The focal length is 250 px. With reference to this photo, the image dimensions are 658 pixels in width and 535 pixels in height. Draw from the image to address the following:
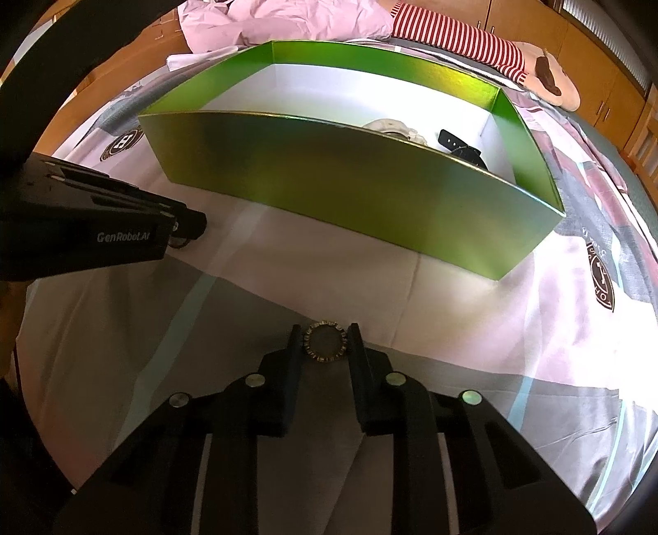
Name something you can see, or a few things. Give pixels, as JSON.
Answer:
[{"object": "studded round ring", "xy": [324, 341]}, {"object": "striped plush toy", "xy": [494, 45]}]

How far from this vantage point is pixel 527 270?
0.143 metres

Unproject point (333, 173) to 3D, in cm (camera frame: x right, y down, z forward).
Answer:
(0.4, -4.8, 12.3)

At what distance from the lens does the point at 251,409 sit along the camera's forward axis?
0.212 ft

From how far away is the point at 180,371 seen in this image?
4.46 inches

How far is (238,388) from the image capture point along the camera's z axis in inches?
2.78

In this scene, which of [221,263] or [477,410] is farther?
[221,263]

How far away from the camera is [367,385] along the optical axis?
7.6 cm

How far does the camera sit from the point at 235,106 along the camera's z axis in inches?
8.84

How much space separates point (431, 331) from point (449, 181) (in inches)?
3.09

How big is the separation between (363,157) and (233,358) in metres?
0.117

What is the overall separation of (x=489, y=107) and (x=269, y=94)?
26.4cm

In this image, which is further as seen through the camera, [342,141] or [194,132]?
[194,132]

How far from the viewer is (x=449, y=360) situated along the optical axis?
0.389 feet

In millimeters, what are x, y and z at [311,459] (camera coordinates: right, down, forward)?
(-7, 91, 95)

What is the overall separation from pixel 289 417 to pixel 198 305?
0.306 feet

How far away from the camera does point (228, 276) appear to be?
0.142m

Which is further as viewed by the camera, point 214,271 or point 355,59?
point 355,59
